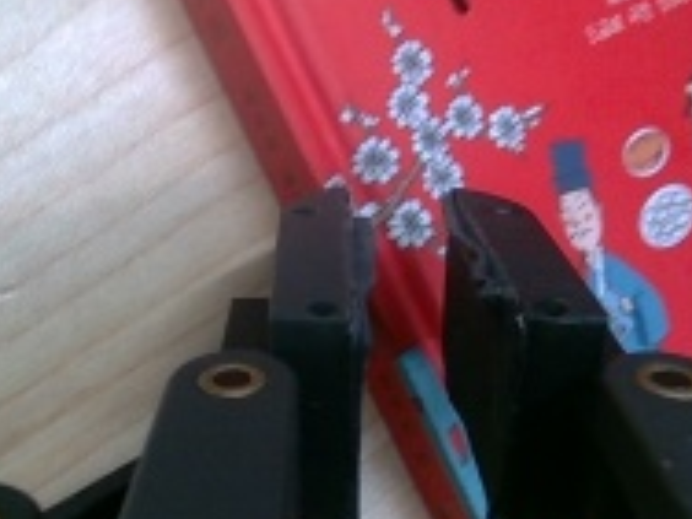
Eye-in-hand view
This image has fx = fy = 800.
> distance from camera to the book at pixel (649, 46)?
Approximately 15.7 cm.
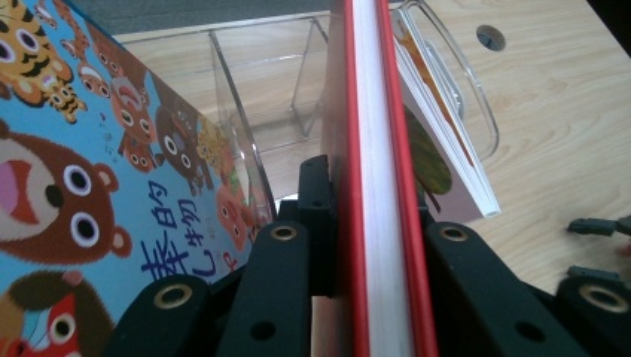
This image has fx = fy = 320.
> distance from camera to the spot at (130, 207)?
Approximately 13.5 cm.
